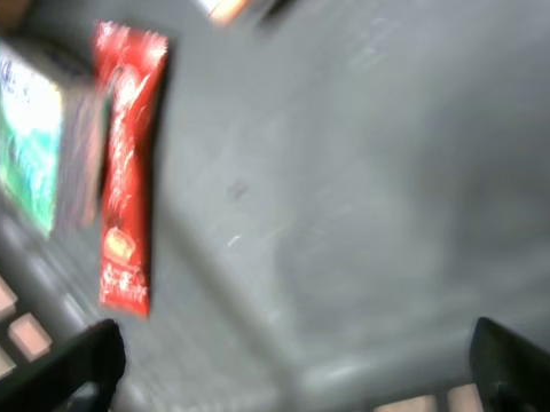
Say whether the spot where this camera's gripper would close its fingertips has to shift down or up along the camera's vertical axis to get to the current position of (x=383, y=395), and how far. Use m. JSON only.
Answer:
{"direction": "down", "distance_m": 0.053}

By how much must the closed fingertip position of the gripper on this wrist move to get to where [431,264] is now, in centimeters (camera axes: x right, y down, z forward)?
(5.9, -1.0, 5.3)

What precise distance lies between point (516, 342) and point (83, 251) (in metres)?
0.233

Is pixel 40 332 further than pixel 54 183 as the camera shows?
Yes

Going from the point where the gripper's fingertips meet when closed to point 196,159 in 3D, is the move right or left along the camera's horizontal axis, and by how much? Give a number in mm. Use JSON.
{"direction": "left", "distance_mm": 41}

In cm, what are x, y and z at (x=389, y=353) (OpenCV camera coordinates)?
(5.3, 6.8, 16.8)

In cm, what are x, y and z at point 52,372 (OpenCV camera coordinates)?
(-4.2, 3.1, 7.1)

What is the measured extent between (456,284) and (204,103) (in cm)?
13.1

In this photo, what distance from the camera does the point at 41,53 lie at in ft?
0.554

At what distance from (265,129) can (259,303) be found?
9.0 cm

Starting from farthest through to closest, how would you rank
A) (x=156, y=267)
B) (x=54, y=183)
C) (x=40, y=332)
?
(x=40, y=332) → (x=156, y=267) → (x=54, y=183)

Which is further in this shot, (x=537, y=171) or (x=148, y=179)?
(x=148, y=179)

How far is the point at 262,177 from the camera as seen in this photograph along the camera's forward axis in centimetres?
16.6

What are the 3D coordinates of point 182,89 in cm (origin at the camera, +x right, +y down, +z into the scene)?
(-4.1, -5.1, 16.7)

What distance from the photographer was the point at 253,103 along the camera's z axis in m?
0.156

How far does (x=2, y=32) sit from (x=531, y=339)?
0.254 metres

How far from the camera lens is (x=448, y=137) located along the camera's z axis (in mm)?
130

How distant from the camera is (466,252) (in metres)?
0.140

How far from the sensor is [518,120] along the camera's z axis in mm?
120

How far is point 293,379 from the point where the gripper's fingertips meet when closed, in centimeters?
12.0

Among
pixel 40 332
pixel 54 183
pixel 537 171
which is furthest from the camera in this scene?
pixel 40 332

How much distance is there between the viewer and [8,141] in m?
0.178

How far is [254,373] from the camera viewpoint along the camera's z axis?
0.692 ft

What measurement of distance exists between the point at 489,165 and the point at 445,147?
1.7 centimetres

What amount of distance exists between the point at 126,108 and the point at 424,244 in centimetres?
14.0

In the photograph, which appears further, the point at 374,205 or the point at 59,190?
the point at 59,190

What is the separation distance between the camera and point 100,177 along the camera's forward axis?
0.189m
